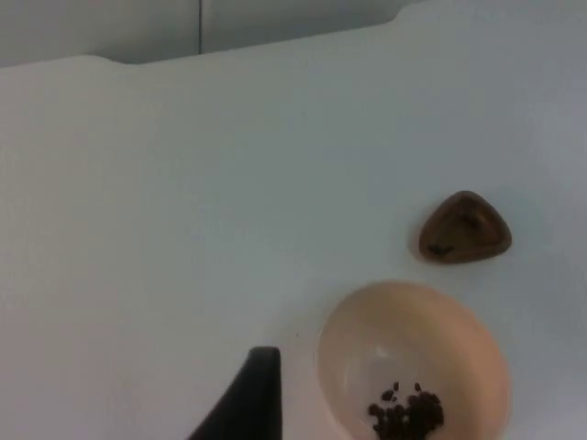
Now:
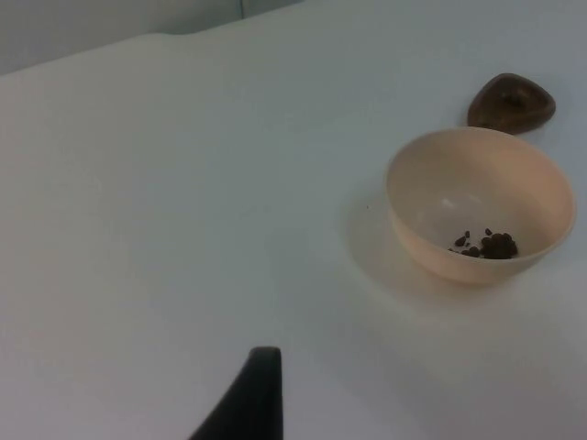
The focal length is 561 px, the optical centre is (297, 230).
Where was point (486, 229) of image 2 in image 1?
[416, 383]
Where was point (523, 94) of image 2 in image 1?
[480, 219]
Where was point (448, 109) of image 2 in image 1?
[401, 217]
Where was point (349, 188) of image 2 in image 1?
[282, 307]
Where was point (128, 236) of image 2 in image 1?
[20, 341]
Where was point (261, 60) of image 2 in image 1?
[212, 115]
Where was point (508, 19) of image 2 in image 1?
[482, 107]
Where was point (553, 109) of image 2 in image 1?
[508, 245]
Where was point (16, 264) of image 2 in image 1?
out of view
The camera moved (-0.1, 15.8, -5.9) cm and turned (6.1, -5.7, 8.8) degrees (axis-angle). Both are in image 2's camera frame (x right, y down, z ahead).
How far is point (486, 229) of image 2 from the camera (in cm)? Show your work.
Same point in image 1: (416, 383)
Lens distortion: small
Corrected for the turn = (416, 383) rotated by (-6.1, 5.7, -8.8) degrees = (509, 429)
Parallax in y = 429 - 229 = 200 px
Pixels from centre = 429 - 230 = 199 px
Depth = (focal length * move down - pixels from centre * move ahead) / parallax = (561 * 15.8 - 199 * (-5.9)) / 200 = (8863.8 - (-1174.1)) / 200 = 10037.9 / 200 = 50.2 cm
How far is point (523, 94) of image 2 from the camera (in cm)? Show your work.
Same point in image 1: (480, 219)
Lens distortion: small
Corrected for the turn = (480, 219) rotated by (-6.1, 5.7, -8.8) degrees = (545, 246)
Parallax in y = 246 - 94 = 152 px
Pixels from centre = 246 - 230 = 16 px
Depth = (focal length * move down - pixels from centre * move ahead) / parallax = (561 * 15.8 - 16 * (-5.9)) / 152 = (8863.8 - (-94.4)) / 152 = 8958.2 / 152 = 58.9 cm
